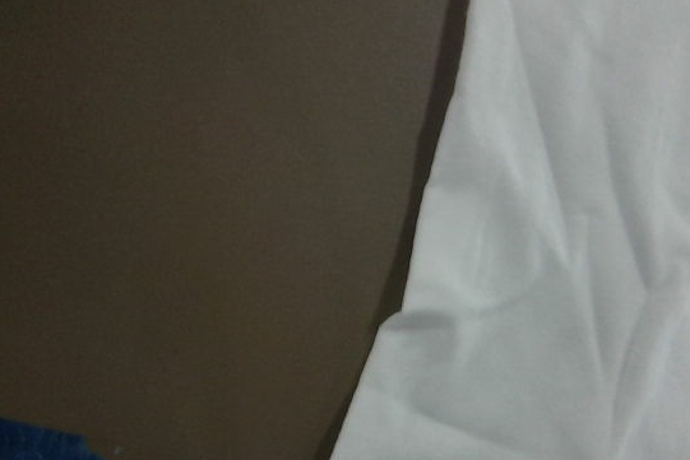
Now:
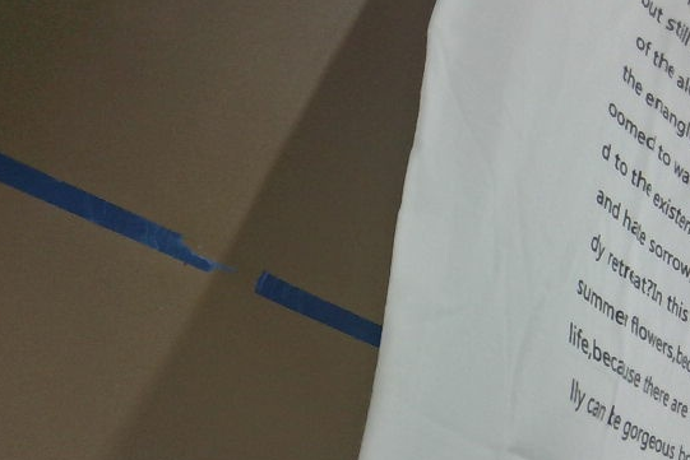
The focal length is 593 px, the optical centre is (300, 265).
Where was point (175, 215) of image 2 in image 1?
[68, 408]
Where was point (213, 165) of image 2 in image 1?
[120, 313]
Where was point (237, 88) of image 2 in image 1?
[142, 182]
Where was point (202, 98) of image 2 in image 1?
[84, 210]
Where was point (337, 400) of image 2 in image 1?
out of view
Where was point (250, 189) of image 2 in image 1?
[188, 341]
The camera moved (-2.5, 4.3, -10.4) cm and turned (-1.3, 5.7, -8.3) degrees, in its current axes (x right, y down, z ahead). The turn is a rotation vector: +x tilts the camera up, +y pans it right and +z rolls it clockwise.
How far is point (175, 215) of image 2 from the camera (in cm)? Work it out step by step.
Match in image 1: (68, 408)
Lens distortion: small
Without the rotation = (68, 408) rotated by (1.3, -5.7, 8.3) degrees = (-20, 360)
Shift in x = -20 - 175 = -195 px
Pixels from centre = -20 - 300 = -320 px
Depth = (focal length * move right - pixels from centre * move ahead) / shift = (593 * (-2.5) - (-320) * (-10.4)) / (-195) = (-1482.5 - 3328) / (-195) = -4810.5 / (-195) = 24.7 cm
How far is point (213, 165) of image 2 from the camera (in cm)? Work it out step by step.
Match in image 1: (120, 313)
Lens distortion: small
Without the rotation = (120, 313) rotated by (1.3, -5.7, 8.3) degrees = (49, 269)
Shift in x = 49 - 213 = -164 px
Pixels from centre = 49 - 300 = -251 px
Depth = (focal length * move right - pixels from centre * move ahead) / shift = (593 * (-2.5) - (-251) * (-10.4)) / (-164) = (-1482.5 - 2610.4) / (-164) = -4092.9 / (-164) = 25.0 cm
